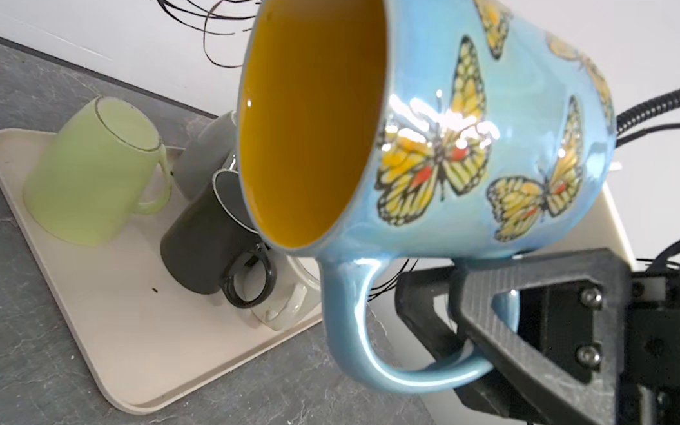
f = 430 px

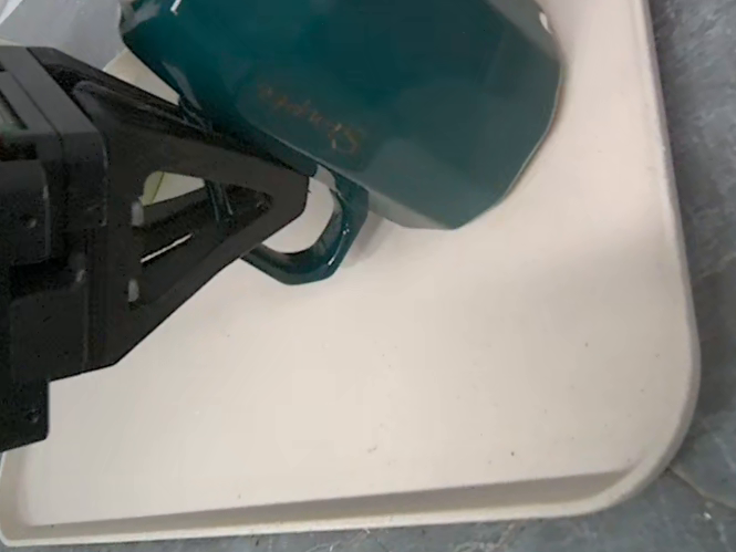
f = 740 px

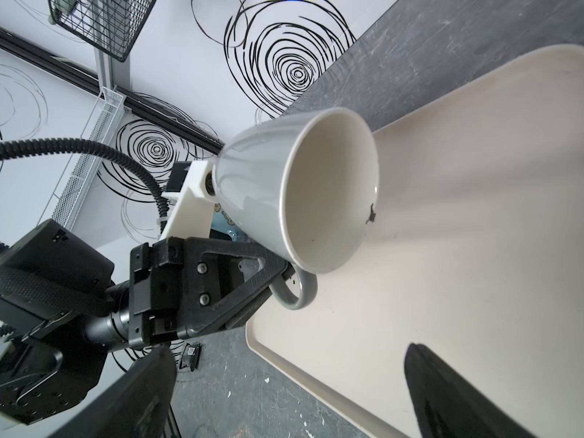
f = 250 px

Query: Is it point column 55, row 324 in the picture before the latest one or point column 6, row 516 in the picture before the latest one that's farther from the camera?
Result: Point column 6, row 516 in the picture before the latest one is farther.
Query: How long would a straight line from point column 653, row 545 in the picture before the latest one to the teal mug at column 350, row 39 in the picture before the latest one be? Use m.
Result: Looks like 0.135 m.
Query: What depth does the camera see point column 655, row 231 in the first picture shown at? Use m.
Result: The camera is 0.587 m from point column 655, row 231 in the first picture shown.
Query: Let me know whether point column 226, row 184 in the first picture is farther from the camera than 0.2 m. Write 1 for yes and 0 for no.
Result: 1
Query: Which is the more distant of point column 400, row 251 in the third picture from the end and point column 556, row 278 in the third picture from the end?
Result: Point column 556, row 278 in the third picture from the end is the farther one.
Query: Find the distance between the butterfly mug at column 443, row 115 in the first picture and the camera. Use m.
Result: Approximately 0.108 m.
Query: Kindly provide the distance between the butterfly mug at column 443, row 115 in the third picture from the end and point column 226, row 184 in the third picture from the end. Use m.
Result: I get 0.341 m.
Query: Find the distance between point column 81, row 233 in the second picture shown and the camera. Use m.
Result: I'd say 0.176 m.
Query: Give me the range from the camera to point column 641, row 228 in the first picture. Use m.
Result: Roughly 0.594 m.
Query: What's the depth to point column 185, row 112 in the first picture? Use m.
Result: Approximately 0.656 m.
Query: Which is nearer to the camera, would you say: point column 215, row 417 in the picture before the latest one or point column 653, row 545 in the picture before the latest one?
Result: Point column 653, row 545 in the picture before the latest one.
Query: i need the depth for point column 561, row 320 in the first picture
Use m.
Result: Approximately 0.174 m.
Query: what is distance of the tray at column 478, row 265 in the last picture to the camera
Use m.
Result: Close to 0.173 m.
